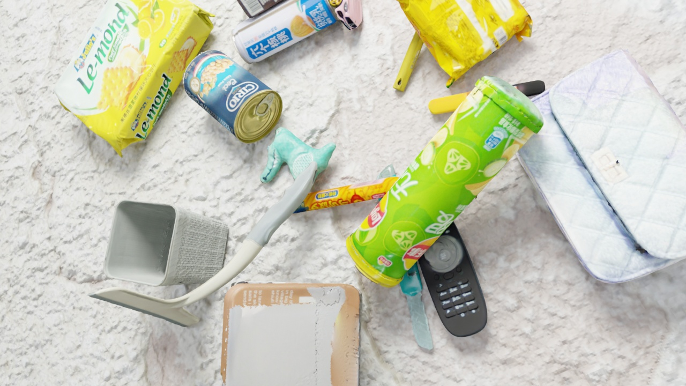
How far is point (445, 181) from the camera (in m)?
0.44
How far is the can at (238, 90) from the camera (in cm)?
62.6
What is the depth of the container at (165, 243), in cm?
59.1
